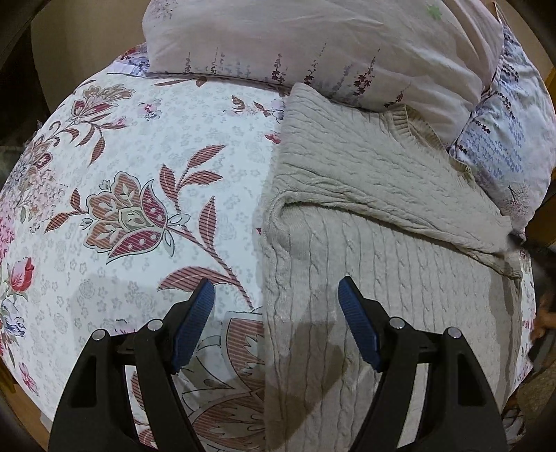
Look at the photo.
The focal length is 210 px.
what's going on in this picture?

a gripper's dark fingers are over a bed with a floral sheet, pillows and a folded piece of grey fabric.

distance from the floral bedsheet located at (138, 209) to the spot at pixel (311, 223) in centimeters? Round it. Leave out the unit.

12

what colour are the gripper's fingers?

black or very dark grey

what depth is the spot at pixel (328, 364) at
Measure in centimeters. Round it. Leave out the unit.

11

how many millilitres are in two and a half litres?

there are 2,500 millilitres in two and a half litres.

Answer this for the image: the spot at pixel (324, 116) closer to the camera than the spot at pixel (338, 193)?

nope

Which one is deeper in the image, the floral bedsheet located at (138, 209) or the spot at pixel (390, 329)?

floral bedsheet located at (138, 209)

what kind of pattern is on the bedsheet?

flowers and leaves

